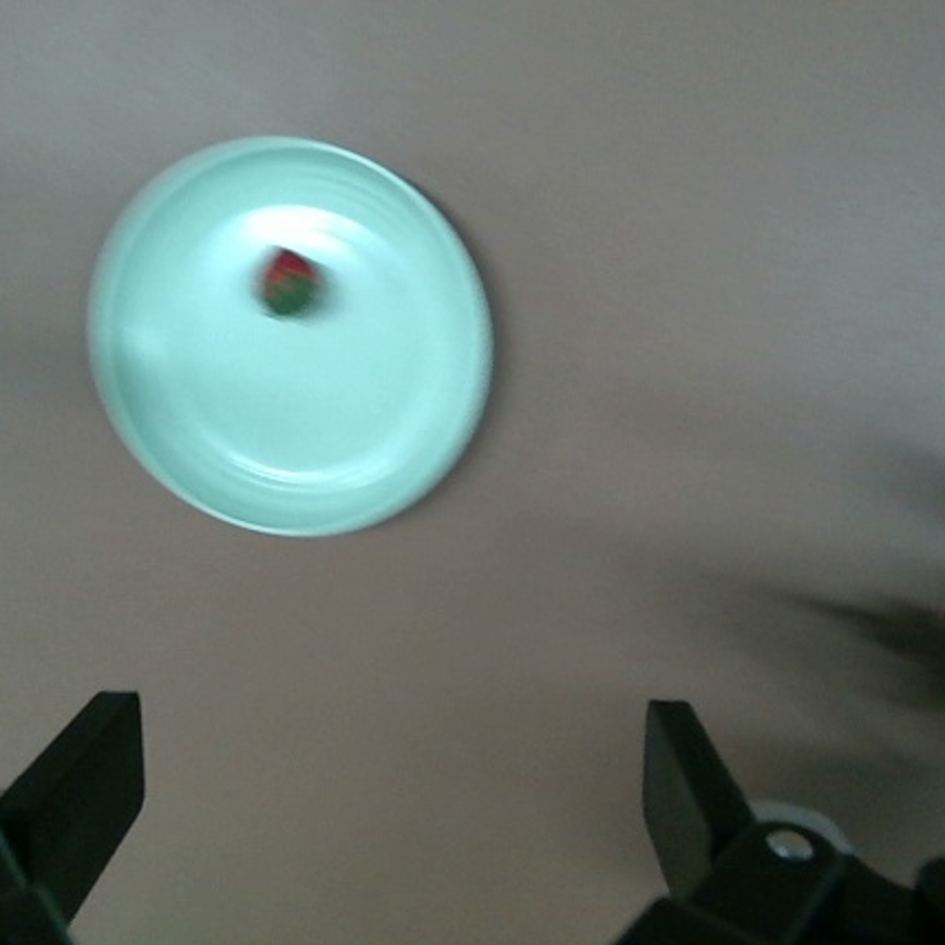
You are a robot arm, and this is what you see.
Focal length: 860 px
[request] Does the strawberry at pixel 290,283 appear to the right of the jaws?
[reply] No
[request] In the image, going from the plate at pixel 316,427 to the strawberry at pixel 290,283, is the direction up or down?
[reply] Up
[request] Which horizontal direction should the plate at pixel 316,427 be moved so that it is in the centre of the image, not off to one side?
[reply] Right
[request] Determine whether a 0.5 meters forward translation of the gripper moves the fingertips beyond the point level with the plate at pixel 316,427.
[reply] Yes
